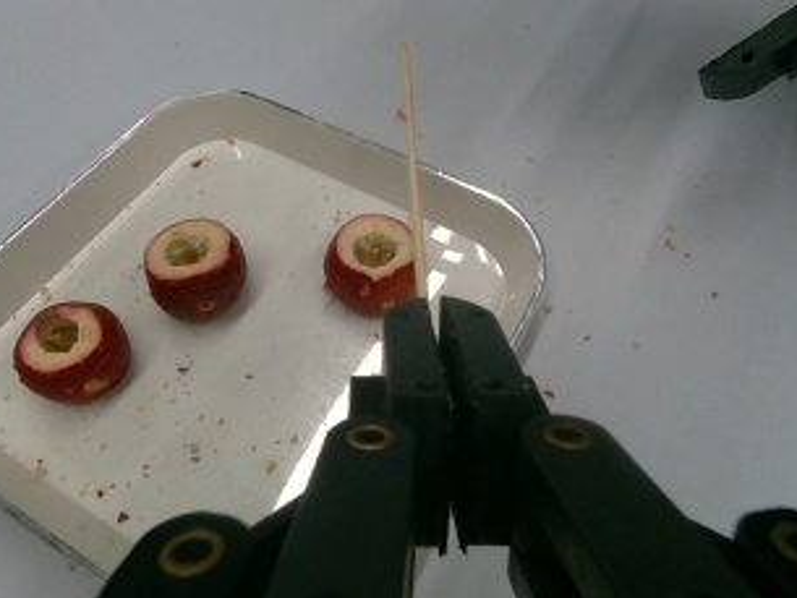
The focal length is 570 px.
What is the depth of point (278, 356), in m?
0.172
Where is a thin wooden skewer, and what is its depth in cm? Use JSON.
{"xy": [406, 56], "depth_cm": 24.7}
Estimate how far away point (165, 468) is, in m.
0.154
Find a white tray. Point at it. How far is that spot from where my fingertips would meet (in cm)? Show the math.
Where the fingertips would meet: at (425, 345), depth ≈ 11.2 cm
White tray: at (199, 440), depth ≈ 15.8 cm
Forward = object depth - fingertip depth = 15.8 - 11.2 = 4.6 cm
Right of the fingertips ≈ -5.9 cm
Down from the fingertips ≈ 2.9 cm
Straight-line distance = √(forward² + right² + down²) = √(4.6² + (-5.9)² + 2.9²) = 8.0 cm
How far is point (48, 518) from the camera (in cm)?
13.8
